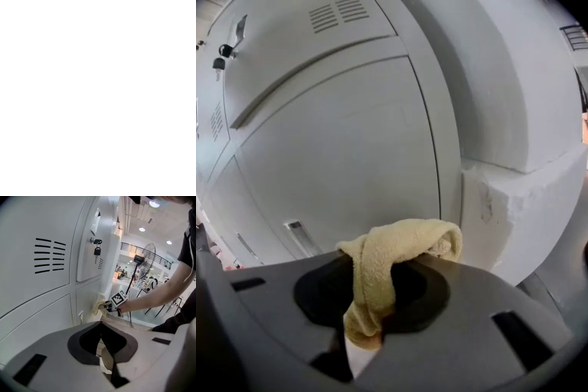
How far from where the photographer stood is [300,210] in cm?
12.8

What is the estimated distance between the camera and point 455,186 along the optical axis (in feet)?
0.426

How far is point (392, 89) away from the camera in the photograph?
0.084m

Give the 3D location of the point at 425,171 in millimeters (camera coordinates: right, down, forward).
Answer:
(36, -26, 120)

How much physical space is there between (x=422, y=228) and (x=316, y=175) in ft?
0.394

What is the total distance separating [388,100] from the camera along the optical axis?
0.292 feet

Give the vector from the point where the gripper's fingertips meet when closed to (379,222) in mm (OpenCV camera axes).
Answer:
(7, -18, 38)

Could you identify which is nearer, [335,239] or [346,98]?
[346,98]

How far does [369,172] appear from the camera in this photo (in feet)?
0.381

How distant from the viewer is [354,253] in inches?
3.07

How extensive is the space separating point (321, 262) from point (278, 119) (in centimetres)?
15.7

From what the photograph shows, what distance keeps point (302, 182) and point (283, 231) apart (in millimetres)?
113

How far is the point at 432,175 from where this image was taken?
0.403ft

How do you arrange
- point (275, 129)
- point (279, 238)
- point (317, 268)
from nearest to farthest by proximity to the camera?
point (317, 268) → point (275, 129) → point (279, 238)

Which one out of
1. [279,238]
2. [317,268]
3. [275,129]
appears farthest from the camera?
[279,238]

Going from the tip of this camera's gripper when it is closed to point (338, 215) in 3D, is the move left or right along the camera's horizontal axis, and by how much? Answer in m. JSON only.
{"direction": "left", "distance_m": 0.046}

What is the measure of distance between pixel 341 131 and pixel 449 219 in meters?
0.165

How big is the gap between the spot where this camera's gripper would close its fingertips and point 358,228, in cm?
4.6

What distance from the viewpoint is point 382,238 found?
7.9 cm

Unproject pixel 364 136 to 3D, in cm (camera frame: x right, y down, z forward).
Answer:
(-2.6, -5.7, 10.1)

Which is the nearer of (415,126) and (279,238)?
(415,126)

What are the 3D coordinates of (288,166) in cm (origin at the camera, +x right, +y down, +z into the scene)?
(-12.3, -3.6, 10.3)

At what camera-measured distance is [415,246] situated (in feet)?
0.244

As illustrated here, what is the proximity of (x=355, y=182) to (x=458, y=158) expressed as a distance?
0.115 metres

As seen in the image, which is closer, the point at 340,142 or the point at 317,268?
the point at 317,268

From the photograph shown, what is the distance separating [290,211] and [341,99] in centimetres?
15.9

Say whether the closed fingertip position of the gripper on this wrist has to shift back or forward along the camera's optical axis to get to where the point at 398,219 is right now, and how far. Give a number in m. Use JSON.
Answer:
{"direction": "forward", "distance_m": 0.038}
